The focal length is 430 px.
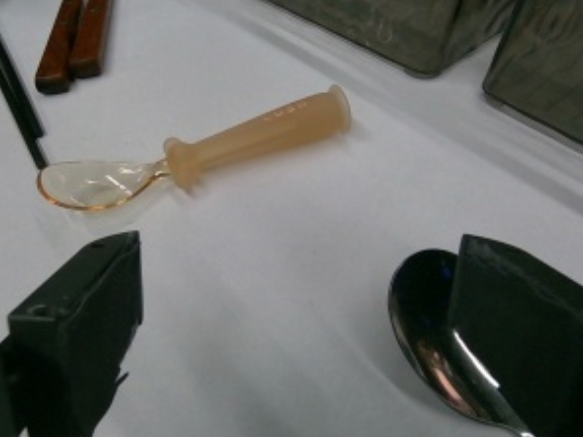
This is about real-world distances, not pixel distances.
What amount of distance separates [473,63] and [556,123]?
0.06 m

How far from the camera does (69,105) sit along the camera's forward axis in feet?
0.69

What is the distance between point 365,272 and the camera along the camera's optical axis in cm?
15.0

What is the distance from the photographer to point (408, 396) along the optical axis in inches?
4.89

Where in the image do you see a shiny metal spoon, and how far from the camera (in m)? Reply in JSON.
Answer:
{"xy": [428, 313], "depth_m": 0.121}

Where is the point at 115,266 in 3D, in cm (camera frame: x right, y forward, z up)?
(-3.2, 7.5, -0.9)

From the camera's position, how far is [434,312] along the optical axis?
0.398 feet

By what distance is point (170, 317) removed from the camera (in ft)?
0.46

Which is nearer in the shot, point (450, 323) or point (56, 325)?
point (56, 325)

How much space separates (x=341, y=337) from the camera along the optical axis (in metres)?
0.14

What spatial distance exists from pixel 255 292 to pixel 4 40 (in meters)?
0.24

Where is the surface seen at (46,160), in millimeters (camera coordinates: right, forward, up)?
(-113, 187, 27)

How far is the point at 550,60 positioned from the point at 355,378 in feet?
0.47

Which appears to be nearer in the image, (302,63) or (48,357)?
(48,357)

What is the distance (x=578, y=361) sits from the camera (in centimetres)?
6.5

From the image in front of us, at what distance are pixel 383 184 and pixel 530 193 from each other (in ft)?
0.18

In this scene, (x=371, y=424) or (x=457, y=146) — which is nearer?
(x=371, y=424)

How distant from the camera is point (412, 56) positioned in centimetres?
21.3
